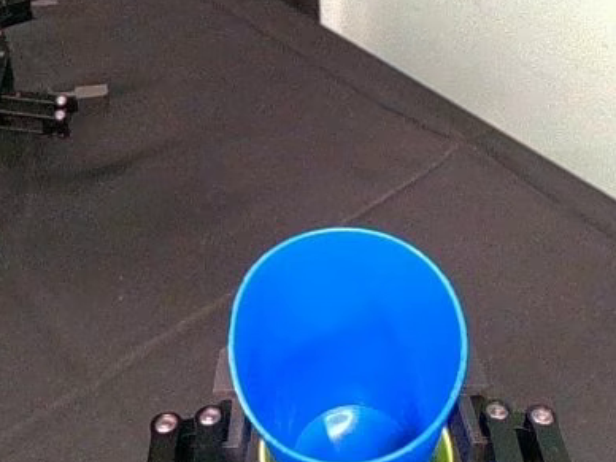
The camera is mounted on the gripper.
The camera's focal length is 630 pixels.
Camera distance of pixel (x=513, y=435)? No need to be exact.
6 inches
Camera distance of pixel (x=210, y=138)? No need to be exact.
19 inches
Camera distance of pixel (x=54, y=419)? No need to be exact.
12 inches
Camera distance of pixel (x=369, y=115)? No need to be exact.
20 inches
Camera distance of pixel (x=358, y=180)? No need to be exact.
17 inches
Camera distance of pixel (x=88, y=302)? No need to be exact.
14 inches
